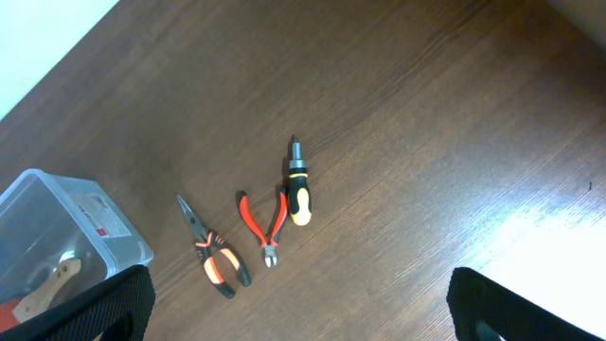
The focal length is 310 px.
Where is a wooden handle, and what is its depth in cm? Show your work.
Location: (34, 303)
Opposite edges: (18, 319), (80, 260)
Size in pixels = √((80 - 18)² + (319 - 260)²) = 86 px
Physical size ≈ 12.3 cm
Distance from the camera = focal length × physical size / size in pixels = 310 × 12.3 / 86 = 44.3 cm
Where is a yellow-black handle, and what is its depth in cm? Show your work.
Location: (299, 195)
Opposite edges: (299, 169), (299, 224)
Size in pixels = 224 - 169 = 55 px
Physical size ≈ 7.3 cm
Distance from the camera = focal length × physical size / size in pixels = 310 × 7.3 / 55 = 41.1 cm
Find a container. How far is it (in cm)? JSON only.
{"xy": [63, 223], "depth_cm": 48.6}
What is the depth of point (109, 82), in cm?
49.5
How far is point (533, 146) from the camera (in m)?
0.387
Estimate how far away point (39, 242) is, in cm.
48.7
